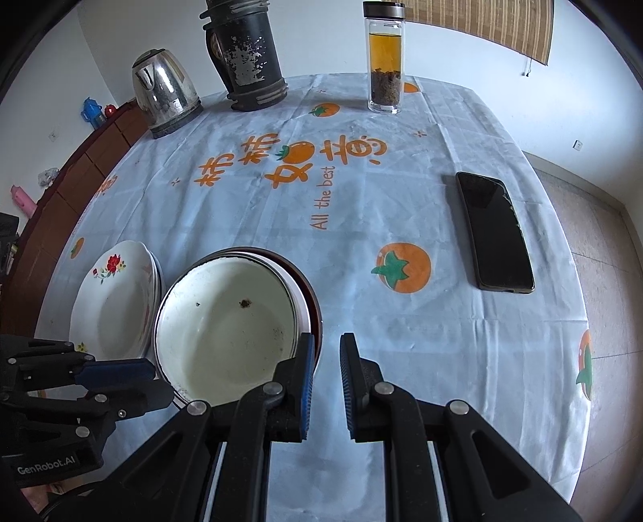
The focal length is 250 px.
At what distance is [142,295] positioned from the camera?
21.5 centimetres

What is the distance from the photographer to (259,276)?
169 millimetres

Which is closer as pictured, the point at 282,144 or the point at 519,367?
the point at 519,367

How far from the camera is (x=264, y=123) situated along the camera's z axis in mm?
382

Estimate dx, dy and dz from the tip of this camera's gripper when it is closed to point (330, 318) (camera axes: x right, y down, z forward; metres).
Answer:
(0.005, -0.001, 0.077)

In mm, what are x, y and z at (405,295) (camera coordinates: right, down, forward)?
(71, 17, 209)

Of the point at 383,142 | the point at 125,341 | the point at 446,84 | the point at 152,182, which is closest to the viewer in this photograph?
the point at 125,341

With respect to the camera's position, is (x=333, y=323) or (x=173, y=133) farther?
(x=173, y=133)

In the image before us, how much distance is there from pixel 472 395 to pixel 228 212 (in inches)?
12.65

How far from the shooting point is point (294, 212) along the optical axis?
0.871 ft

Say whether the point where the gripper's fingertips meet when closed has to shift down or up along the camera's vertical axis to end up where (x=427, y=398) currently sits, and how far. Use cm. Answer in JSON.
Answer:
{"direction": "down", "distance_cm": 6.1}

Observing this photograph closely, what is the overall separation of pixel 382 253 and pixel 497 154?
291 millimetres

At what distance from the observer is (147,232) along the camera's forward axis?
290 mm

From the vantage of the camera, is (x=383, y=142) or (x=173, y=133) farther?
(x=173, y=133)

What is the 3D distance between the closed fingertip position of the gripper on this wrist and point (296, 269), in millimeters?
57

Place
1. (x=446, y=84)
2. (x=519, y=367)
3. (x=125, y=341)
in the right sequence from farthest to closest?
(x=446, y=84) > (x=125, y=341) > (x=519, y=367)

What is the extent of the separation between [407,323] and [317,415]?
0.105m

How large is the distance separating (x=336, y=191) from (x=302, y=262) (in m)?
0.100

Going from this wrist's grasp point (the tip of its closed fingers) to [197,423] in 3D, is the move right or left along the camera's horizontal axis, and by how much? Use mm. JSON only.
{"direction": "left", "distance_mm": 41}

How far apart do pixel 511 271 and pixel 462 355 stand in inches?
4.13

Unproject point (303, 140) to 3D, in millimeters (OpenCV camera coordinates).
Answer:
(-32, -207, 334)

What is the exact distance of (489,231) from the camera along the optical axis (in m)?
0.222

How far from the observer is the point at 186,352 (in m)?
0.159

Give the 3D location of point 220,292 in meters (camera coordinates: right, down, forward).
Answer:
(-0.080, 0.012, 0.179)

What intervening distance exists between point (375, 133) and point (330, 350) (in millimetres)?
318

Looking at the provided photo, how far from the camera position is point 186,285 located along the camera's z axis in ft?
0.537

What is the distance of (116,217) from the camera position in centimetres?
33.0
